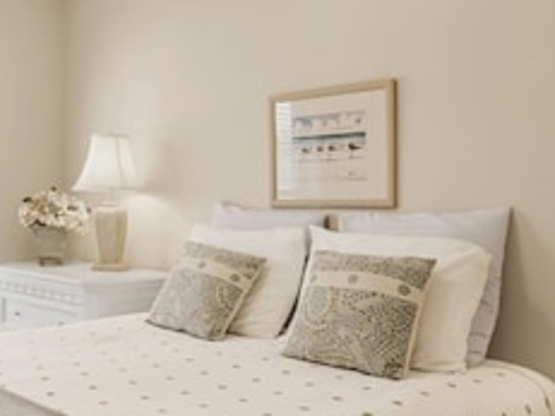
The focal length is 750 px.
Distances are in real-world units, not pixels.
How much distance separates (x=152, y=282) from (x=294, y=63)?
118 centimetres

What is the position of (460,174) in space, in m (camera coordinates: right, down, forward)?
(0.60, -0.12, 2.79)

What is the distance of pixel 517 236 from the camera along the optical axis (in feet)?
8.74

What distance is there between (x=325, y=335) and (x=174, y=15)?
2039 millimetres

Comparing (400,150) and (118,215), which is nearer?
(400,150)

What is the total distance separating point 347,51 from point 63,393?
5.94 ft

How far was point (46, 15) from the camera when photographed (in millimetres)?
4279

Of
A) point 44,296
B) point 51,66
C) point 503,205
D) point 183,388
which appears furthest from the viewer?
point 51,66

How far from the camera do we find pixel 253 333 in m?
2.74

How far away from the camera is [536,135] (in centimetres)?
263

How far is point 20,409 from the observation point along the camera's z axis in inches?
65.2

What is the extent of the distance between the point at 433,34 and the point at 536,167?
0.60m

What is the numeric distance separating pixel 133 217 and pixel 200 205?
535 millimetres

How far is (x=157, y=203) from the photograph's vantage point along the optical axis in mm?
3807

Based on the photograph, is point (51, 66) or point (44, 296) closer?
point (44, 296)

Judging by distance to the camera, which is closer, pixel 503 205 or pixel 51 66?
pixel 503 205

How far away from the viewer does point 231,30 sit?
346cm

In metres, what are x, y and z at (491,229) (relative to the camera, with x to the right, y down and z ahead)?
(0.66, 0.07, 2.62)

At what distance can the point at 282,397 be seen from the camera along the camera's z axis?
6.37 feet

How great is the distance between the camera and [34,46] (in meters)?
4.22

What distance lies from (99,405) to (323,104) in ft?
5.62

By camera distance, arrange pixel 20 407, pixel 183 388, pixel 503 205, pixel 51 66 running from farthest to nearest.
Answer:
pixel 51 66 → pixel 503 205 → pixel 183 388 → pixel 20 407

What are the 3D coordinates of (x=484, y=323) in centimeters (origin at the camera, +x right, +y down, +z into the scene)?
(62, 36, 254)
